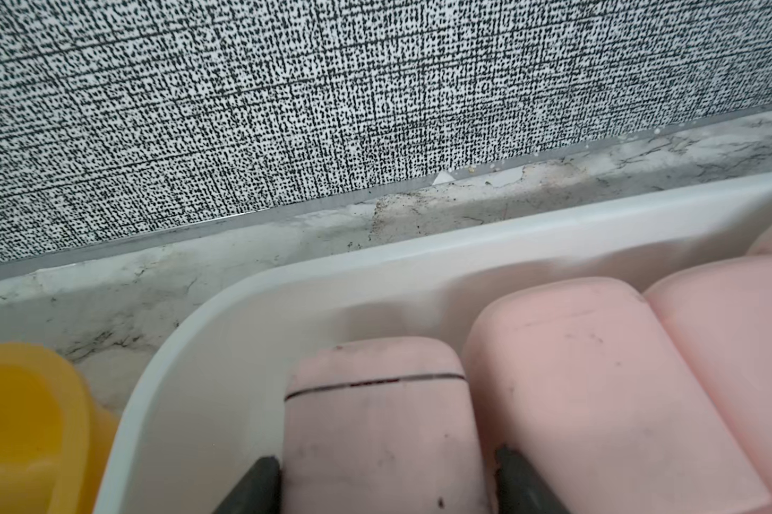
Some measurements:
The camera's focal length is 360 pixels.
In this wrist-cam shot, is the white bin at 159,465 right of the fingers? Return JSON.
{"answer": false}
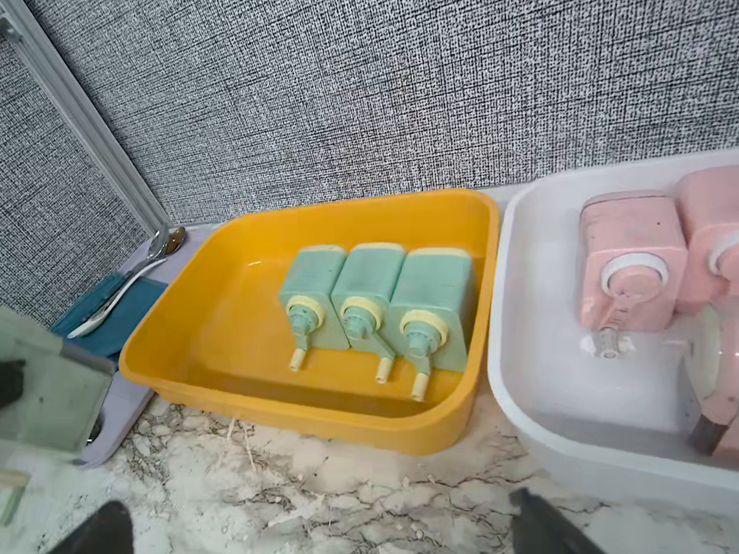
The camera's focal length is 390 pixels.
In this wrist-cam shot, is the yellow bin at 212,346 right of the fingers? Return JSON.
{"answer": false}
